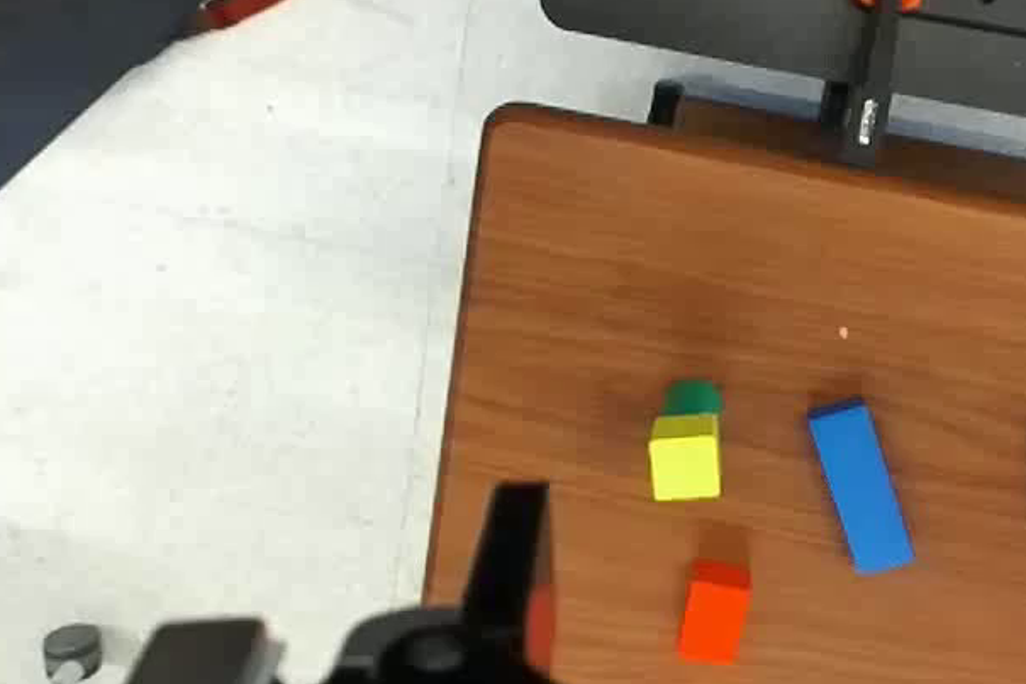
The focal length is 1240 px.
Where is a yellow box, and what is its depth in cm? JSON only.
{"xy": [680, 442], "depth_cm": 54.5}
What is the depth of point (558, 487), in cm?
65.9
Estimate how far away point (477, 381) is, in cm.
64.1
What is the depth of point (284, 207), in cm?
140.9
